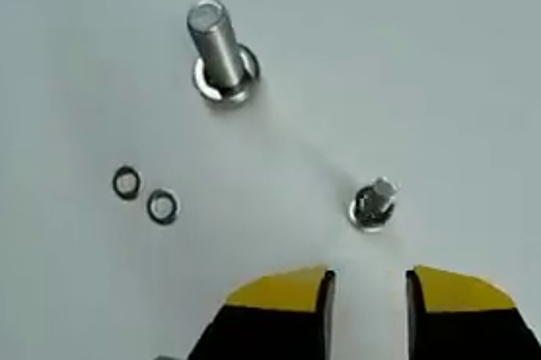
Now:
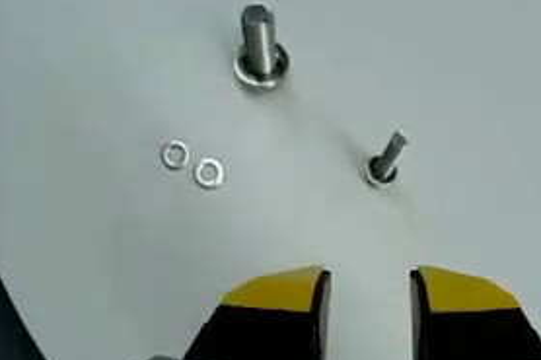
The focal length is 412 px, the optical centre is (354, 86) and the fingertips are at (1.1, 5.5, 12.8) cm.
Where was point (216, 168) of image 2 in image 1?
[172, 199]
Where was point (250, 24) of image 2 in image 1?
[199, 28]
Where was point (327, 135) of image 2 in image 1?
[307, 159]
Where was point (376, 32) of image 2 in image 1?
[373, 31]
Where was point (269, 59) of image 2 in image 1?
[233, 69]
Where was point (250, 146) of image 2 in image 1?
[211, 173]
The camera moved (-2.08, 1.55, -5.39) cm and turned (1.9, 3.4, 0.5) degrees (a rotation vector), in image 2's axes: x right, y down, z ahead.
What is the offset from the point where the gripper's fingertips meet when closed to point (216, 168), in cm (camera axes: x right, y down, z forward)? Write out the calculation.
Match in image 1: (172, 199)
Lens distortion: too large to triangulate
Depth by eye ≈ 24.2 cm
Right of the camera ≈ -8.6 cm
Down from the camera ≈ 5.1 cm
Offset = (right, down, depth) − fingertips = (-8.6, 5.1, 24.2) − (1.1, 5.5, 12.8) = (-9.7, -0.4, 11.4) cm
Would closing now pinch that exact spot? no
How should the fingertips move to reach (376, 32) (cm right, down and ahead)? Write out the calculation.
Match in image 1: (373, 31)
Lens distortion: small
With the camera's turn undone = (373, 31) rotated by (-1.9, -3.4, -0.5) degrees = (348, 45)
Disparity in x = 348 − 376 = -28 px
Pixels from centre = 348 − 354 = -6 px
Depth = (focal length × move right − pixels from centre × move ahead) ÷ disparity = (412 × (-2.08) − (-6) × (-5.39)) ÷ (-28) = (-856.96 − 32.34) ÷ (-28) = -889.3 ÷ (-28) = 31.8 cm
Right of the camera = (x − centre x) × depth ÷ focal length = (376 − 354) × 31.8 ÷ 412 = 1.7 cm
Down from the camera = (y − centre y) × depth ÷ focal length = (32 − 86) × 31.8 ÷ 412 = -4.2 cm
Offset = (right, down, depth) − fingertips = (1.7, -4.2, 31.8) − (1.1, 5.5, 12.8) = (0.6, -9.7, 19.0) cm
Would closing now pinch that exact spot? no
